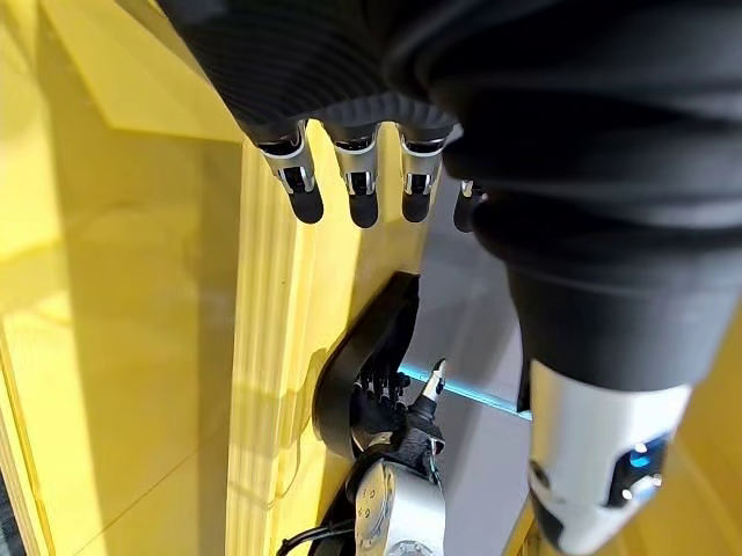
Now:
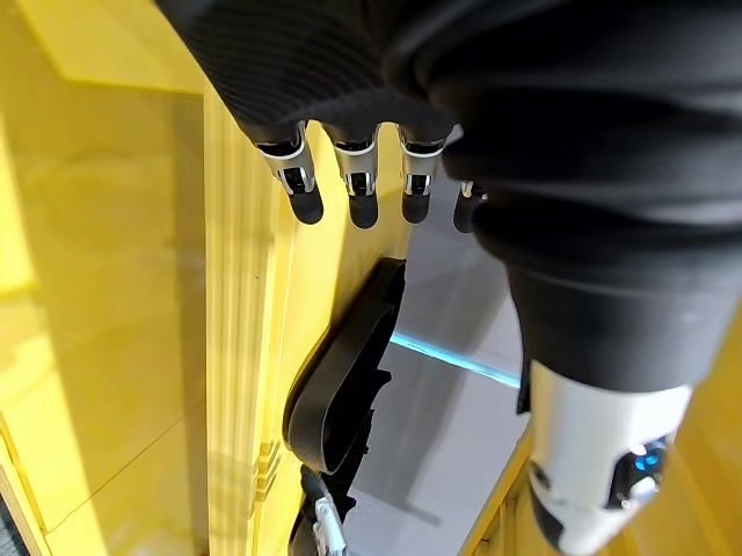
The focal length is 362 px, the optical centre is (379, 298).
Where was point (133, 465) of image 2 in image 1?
[146, 500]
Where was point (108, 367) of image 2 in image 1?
[129, 394]
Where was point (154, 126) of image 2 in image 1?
[184, 169]
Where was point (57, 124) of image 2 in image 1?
[101, 164]
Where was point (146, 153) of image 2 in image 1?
[176, 192]
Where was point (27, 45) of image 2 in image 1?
[80, 97]
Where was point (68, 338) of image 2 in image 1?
[95, 363]
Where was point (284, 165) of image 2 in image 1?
on the gripper
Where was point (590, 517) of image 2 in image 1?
on the gripper
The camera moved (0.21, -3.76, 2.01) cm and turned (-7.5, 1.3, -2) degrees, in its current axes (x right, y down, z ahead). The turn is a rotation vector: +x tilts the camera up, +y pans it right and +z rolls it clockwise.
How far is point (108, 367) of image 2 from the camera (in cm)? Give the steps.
Same point in image 1: (129, 394)
Lens distortion: small
Without the rotation = (129, 394) rotated by (7.5, -1.3, 2) degrees = (121, 337)
Parallax in y = 337 - 367 = -30 px
Pixels from centre = 337 - 298 = 39 px
Depth = (focal length * move down - pixels from centre * move ahead) / parallax = (362 * (-3.76) - 39 * 2.01) / (-30) = (-1361.12 - 78.39) / (-30) = -1439.51 / (-30) = 48.0 cm
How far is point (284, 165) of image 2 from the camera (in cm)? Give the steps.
Same point in image 1: it moves with the camera, so can't triangulate
Estimated depth: about 13.3 cm
